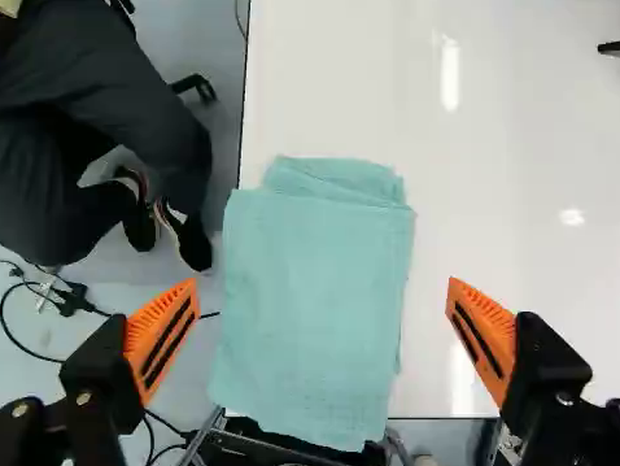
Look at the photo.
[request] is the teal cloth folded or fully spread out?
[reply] it's folded over on itself.
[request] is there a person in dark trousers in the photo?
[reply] yes, someone in dark trousers is on the left side.
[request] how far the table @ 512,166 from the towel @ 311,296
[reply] 27.5 centimeters
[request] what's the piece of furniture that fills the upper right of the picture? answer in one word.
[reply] table
